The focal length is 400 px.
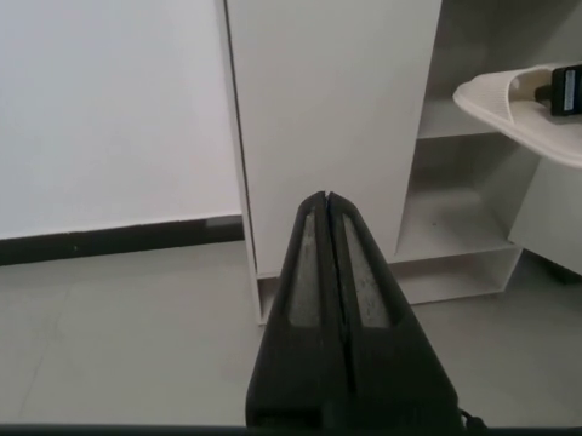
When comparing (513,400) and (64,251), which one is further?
(64,251)

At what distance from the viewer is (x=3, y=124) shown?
25.35 inches

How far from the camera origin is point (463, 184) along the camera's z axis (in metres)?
0.763

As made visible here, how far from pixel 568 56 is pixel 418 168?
32.7 centimetres

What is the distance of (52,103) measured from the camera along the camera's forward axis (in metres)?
0.638

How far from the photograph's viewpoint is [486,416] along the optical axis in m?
0.567

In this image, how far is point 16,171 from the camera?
690mm

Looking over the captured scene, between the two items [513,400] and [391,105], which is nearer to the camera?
[391,105]

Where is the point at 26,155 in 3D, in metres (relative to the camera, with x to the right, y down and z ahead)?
(-0.452, -0.106, 0.678)

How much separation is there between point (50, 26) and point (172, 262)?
1.443 feet

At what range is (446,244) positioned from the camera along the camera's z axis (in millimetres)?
660

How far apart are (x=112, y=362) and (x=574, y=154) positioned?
676 mm

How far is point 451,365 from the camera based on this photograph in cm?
62.9

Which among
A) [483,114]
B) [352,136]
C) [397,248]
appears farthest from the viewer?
[397,248]

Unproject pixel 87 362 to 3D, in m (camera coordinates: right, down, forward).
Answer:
(-0.332, 0.237, 0.644)

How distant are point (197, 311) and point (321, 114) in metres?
0.433

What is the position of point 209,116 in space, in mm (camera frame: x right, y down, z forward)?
(-141, -174, 685)

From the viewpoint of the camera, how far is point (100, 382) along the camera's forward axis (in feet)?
2.034

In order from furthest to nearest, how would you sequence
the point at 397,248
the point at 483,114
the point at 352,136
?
the point at 397,248 → the point at 352,136 → the point at 483,114

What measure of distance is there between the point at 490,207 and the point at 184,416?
61.0 cm

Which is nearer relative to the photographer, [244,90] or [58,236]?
[244,90]

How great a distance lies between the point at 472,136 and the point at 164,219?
60.9cm

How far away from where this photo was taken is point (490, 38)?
2.196 ft
